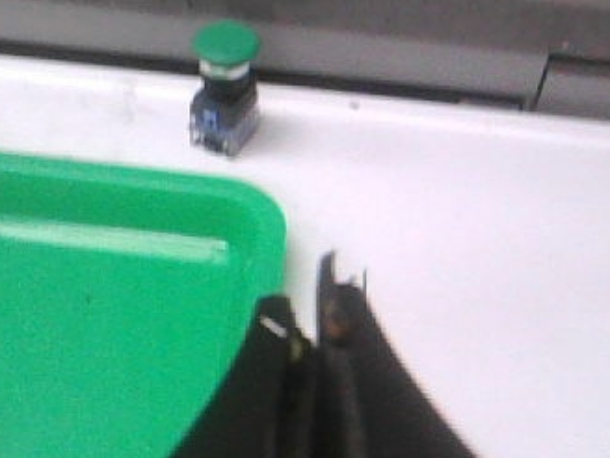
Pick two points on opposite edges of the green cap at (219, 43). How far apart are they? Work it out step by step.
Real size ≈ 3.6 cm
Edges: (194, 43), (259, 43)
Size in pixels = 259 − 194 = 65 px
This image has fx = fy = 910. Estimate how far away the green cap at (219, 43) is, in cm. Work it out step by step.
Depth = focal length × real size / size in pixels = 910 × 3.6 / 65 = 50.4 cm
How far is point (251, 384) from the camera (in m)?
0.089
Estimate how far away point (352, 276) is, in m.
0.484
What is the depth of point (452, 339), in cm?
45.8
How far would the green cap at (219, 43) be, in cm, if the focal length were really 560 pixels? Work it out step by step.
Depth = focal length × real size / size in pixels = 560 × 3.6 / 65 = 31.0 cm
